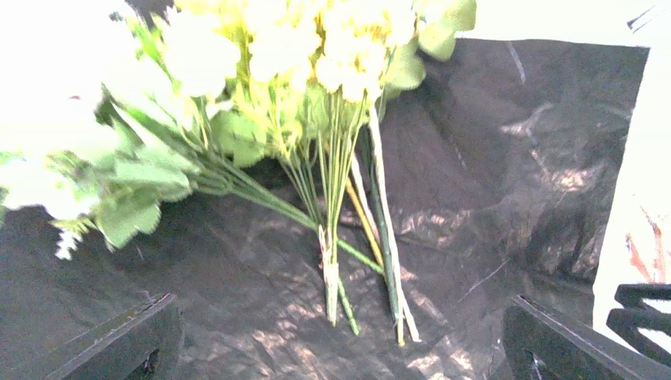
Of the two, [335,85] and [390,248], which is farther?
[390,248]

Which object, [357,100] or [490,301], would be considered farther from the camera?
[490,301]

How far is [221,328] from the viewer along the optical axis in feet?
0.856

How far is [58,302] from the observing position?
0.774 feet

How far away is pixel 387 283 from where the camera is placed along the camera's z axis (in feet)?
1.008

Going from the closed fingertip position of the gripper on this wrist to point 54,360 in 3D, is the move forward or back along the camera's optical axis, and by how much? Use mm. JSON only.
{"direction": "back", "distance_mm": 37}

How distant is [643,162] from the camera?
0.508 meters

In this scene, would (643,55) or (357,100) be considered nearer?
(357,100)

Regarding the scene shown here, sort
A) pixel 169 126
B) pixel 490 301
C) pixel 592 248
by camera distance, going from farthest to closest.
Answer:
pixel 592 248 → pixel 490 301 → pixel 169 126

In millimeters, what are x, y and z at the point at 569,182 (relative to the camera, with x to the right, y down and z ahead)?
(250, -7, 365)

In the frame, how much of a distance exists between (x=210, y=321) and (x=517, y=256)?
31.5cm

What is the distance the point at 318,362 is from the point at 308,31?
25.2 centimetres

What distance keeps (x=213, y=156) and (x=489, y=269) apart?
0.957 ft

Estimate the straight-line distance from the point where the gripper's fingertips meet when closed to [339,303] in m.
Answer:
0.209

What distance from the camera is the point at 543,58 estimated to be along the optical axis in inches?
14.43

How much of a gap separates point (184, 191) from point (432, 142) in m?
0.269

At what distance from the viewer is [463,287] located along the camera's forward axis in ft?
1.109

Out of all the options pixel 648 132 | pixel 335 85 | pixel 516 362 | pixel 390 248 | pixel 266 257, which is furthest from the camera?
pixel 648 132

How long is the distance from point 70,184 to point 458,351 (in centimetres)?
32.4

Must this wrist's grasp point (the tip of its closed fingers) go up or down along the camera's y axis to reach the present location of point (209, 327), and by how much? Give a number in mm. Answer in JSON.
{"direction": "down", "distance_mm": 71}

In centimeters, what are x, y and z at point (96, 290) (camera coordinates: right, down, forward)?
(-17.4, 7.4, 24.5)

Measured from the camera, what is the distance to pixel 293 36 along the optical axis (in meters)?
0.239

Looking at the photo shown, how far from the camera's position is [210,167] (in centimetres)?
24.8

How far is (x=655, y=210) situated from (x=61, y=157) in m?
0.663

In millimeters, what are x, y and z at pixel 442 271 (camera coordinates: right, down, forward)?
(105, 81, 338)

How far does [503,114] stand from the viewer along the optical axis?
0.371m

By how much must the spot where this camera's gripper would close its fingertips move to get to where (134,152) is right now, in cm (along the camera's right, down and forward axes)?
(-12.1, -5.6, 10.6)
